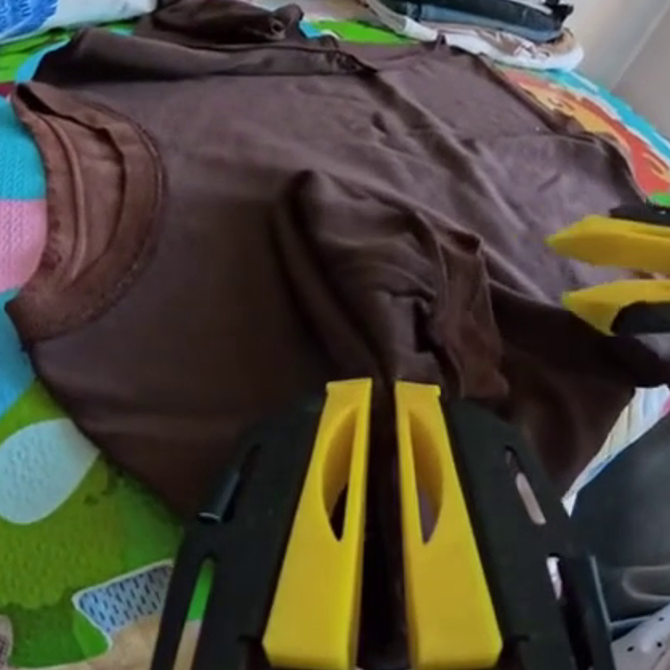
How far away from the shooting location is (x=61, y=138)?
0.327 m

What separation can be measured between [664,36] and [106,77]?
2.022 meters

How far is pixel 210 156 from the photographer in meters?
0.340

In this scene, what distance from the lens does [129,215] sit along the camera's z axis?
29.0 centimetres

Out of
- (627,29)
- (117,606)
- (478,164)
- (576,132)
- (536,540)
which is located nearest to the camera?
(536,540)

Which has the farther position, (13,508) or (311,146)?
(311,146)

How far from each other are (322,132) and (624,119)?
0.800 metres

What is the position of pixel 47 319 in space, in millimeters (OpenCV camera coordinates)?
(-161, -11, 227)

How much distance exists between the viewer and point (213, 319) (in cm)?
25.6

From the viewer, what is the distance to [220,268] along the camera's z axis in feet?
0.908

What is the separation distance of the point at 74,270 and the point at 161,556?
6.96 inches

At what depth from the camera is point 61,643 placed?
15.0 cm

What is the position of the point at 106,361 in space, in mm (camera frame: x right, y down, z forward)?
(-122, 12, 226)

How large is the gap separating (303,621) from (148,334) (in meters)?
0.211

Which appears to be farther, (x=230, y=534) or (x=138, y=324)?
(x=138, y=324)

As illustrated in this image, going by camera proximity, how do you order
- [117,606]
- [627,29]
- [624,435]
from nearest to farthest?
1. [117,606]
2. [624,435]
3. [627,29]

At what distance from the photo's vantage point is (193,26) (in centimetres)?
50.4

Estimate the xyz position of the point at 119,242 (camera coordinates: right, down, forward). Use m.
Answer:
(-0.140, -0.061, 0.275)

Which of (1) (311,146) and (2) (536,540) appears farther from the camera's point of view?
(1) (311,146)

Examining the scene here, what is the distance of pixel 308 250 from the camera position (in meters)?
0.278

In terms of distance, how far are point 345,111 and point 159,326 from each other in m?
0.309

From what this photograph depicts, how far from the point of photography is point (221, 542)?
0.076 meters
